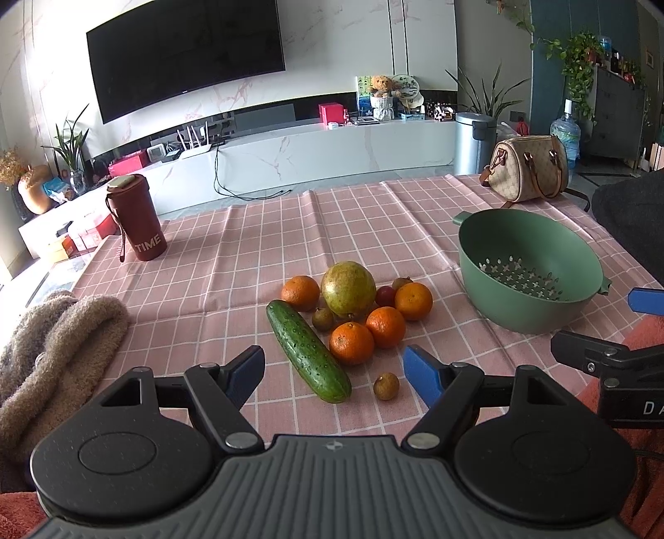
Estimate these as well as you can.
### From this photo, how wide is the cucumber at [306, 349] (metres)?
~0.037 metres

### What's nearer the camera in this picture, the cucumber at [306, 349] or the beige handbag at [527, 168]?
the cucumber

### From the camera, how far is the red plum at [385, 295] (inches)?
~14.0 inches

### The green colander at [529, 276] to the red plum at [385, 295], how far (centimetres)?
~22.8 centimetres

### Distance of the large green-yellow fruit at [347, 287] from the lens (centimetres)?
~32.6 centimetres

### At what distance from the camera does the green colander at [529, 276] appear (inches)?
~15.2 inches

